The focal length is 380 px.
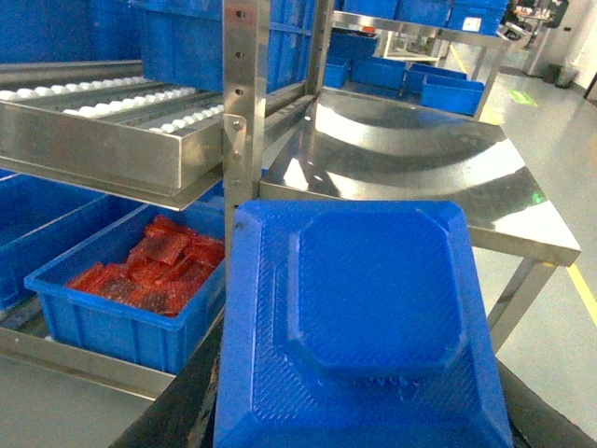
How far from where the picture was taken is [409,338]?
6.0 cm

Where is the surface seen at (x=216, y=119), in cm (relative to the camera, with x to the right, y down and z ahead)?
(-13.5, -17.3, 56.7)

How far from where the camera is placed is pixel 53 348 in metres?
0.817

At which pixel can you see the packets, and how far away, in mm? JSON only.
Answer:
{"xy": [153, 272], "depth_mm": 974}

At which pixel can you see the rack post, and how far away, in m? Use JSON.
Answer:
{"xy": [244, 94], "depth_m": 0.540}

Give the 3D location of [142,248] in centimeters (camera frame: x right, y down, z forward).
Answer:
(-46.3, 4.3, 105.7)

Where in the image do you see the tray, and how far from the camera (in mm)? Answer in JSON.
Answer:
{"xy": [359, 317], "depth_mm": 61}

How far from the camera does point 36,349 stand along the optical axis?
0.831m

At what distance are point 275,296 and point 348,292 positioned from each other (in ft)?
0.040

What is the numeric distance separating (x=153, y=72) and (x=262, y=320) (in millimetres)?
1029

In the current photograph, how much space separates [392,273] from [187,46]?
38.27 inches

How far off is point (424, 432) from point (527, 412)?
0.065 feet

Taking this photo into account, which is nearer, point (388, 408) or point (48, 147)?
point (388, 408)

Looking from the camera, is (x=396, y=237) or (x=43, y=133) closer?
(x=396, y=237)

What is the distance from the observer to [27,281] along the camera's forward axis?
75.9cm

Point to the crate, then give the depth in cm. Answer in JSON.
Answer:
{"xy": [111, 323], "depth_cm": 75.9}

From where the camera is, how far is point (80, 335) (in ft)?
2.625

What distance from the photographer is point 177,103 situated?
84.6 centimetres

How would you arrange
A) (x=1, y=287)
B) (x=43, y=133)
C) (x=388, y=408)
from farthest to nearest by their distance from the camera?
(x=1, y=287) → (x=43, y=133) → (x=388, y=408)

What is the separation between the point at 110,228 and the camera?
97.8cm

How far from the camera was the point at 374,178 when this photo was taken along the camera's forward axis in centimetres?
73.8
